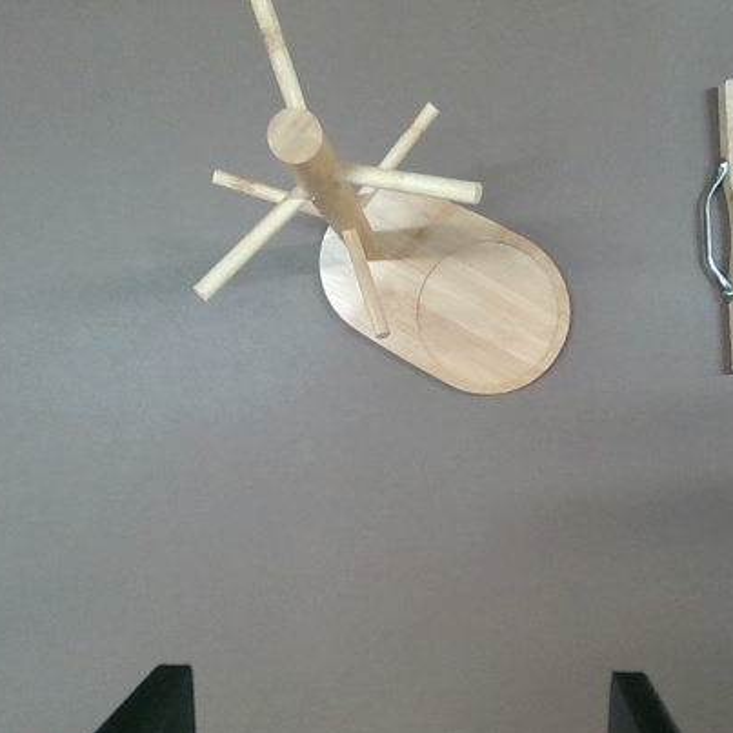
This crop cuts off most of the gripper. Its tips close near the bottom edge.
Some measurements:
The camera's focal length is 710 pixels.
- How far to the side of the end effector does the wooden rod located at (x=351, y=237) lie? A rough figure will do. Say it as you would aloud.
- left five centimetres
- how far in front of the tool tip is the wooden rod located at (x=351, y=237), along the approach
A rough figure will do. Say it as you would aloud.
- thirty-one centimetres
- Which way, up or down in the wrist camera picture, should the jaws move so they point straight at the wooden rod located at (x=351, y=237)?
- up
